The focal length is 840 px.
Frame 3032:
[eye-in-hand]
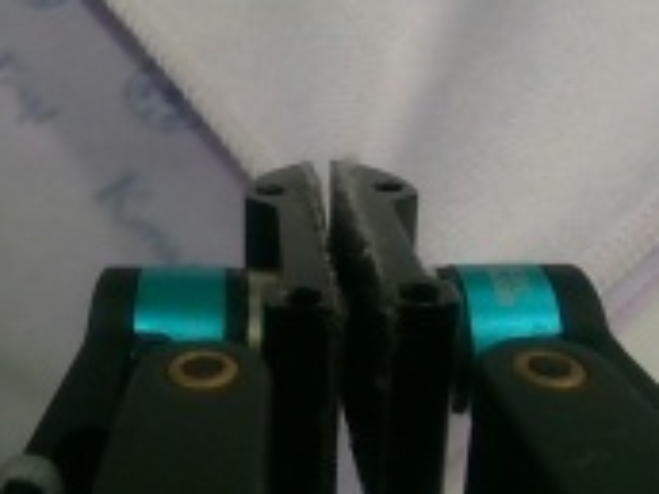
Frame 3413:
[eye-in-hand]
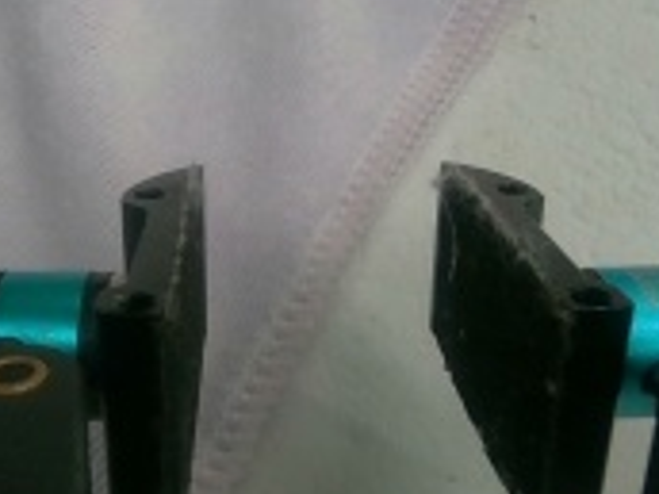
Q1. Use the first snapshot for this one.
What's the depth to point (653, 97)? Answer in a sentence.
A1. The camera is separated from point (653, 97) by 18.3 cm.

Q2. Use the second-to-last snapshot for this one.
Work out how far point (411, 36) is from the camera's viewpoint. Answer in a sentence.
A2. Measured from the camera, point (411, 36) is 18.9 cm away.

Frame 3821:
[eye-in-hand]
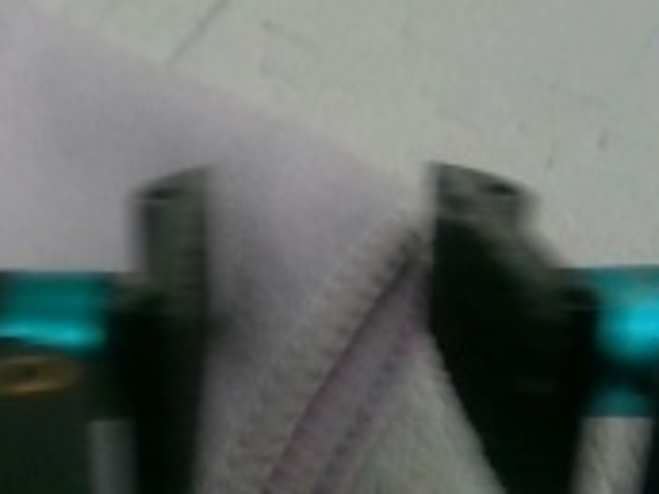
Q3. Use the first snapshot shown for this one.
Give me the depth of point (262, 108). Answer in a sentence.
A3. The camera is separated from point (262, 108) by 17.8 cm.

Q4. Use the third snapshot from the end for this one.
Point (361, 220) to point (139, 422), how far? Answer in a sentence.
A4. The real-world distance between point (361, 220) and point (139, 422) is approximately 4.0 cm.

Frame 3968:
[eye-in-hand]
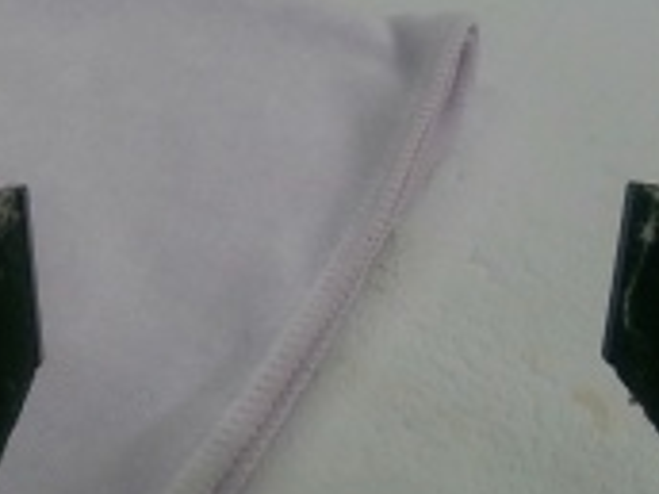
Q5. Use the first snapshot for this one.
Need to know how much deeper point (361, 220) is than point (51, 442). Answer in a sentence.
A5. The difference in camera distance, point (361, 220) minus point (51, 442), is 2.8 cm.

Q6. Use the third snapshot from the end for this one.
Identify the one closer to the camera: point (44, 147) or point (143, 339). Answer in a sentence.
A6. Point (44, 147) and point (143, 339) differ in depth, and the closer of them is point (143, 339).

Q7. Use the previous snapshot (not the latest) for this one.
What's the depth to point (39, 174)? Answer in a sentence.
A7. The depth of point (39, 174) is 12.9 cm.

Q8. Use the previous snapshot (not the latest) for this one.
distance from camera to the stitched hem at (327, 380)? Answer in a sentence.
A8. The stitched hem at (327, 380) has a depth from the camera of 9.5 cm.

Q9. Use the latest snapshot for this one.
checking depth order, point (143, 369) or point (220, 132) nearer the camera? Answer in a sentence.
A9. For point (143, 369) versus point (220, 132), closer to the camera is point (143, 369).

